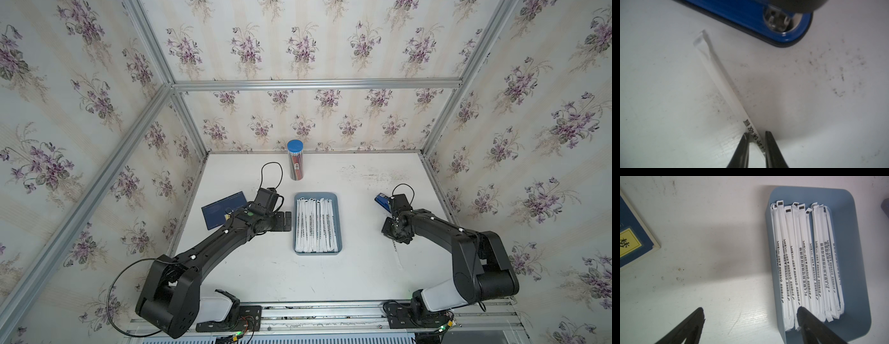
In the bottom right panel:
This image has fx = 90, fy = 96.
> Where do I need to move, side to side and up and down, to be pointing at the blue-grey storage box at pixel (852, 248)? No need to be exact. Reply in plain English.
Slide 0.21 metres right and 0.01 metres up.
